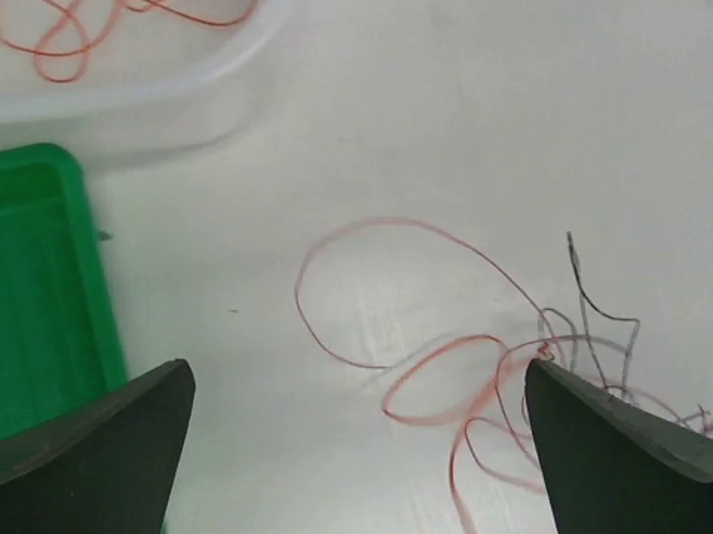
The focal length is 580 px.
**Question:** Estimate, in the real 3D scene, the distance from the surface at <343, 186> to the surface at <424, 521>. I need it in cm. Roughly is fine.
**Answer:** 24 cm

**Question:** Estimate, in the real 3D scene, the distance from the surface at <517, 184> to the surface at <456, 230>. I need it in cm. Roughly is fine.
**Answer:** 6 cm

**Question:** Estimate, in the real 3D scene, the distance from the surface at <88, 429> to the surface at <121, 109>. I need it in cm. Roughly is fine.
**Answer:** 21 cm

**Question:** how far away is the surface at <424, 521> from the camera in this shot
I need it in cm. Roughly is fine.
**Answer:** 39 cm

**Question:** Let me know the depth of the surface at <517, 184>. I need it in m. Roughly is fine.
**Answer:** 0.43 m

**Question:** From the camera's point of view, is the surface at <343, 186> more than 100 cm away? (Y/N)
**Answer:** N

